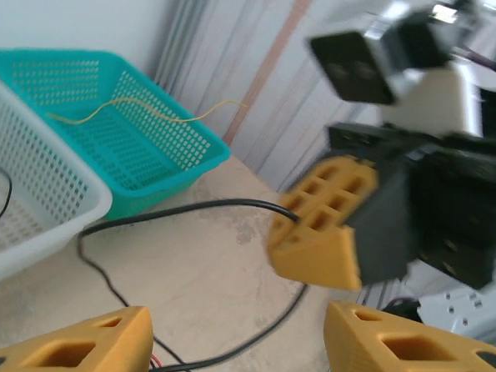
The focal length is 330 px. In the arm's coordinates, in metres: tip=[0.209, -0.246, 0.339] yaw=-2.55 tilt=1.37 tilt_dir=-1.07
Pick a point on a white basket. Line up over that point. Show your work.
White basket: at (58, 196)
Going straight down, the gripper lands: below the image
Error right in the image ≈ -0.137 m
Error up in the image ≈ 0.282 m
Image right, in the arm's axes = (cos(yaw), sin(yaw)) = (cos(-2.55), sin(-2.55)) = (-0.830, -0.558)
Image up, in the arm's axes = (-sin(yaw), cos(yaw)) = (0.558, -0.830)
Move = error right × image right + error up × image up = -0.137 × (-0.830, -0.558) + 0.282 × (0.558, -0.830) = (0.271, -0.158) m
Target = tip + move = (0.209, -0.246) + (0.271, -0.158) = (0.480, -0.404) m
Distance to move = √(0.271² + (-0.158)²) = 0.314 m
Already lined up (within 0.02 m)? 0.314 ≥ 0.02, so no
